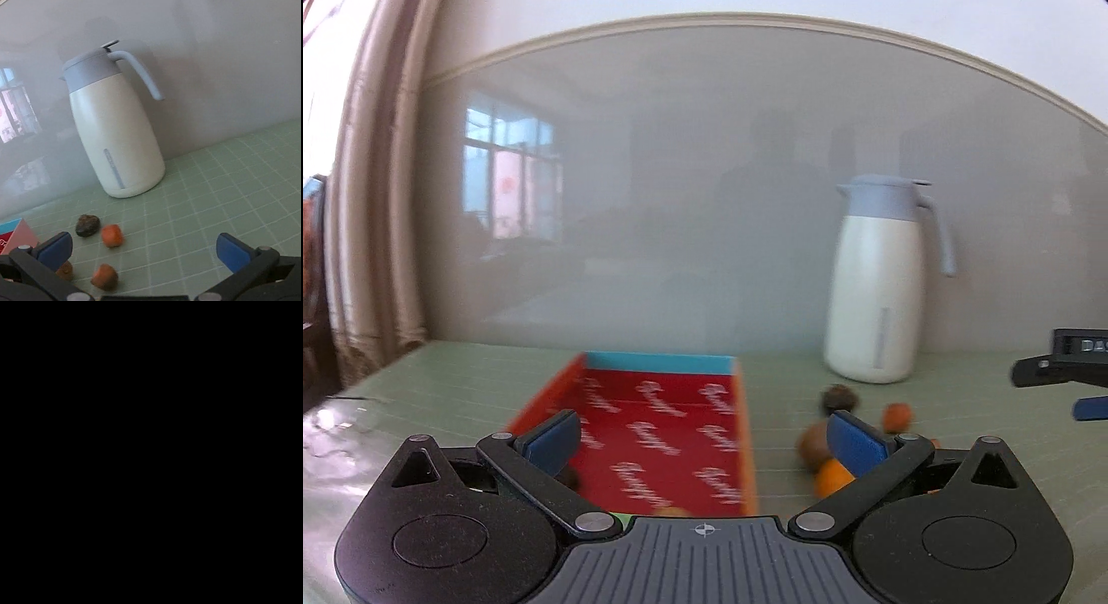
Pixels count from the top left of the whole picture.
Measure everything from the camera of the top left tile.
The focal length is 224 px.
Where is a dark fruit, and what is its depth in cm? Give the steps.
Pixel: (87, 226)
Endpoints: (86, 237), (89, 214)
Apparent size = √((89 - 86)² + (237 - 214)²) = 23 px
Real size ≈ 3.7 cm
Distance = focal length × real size / apparent size = 224 × 3.7 / 23 = 36.0 cm
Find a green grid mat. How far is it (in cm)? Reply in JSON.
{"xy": [270, 188], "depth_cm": 28.9}
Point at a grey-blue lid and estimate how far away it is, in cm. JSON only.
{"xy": [92, 71], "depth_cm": 32.2}
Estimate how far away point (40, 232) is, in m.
0.412
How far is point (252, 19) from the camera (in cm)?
36.5
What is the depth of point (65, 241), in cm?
11.9
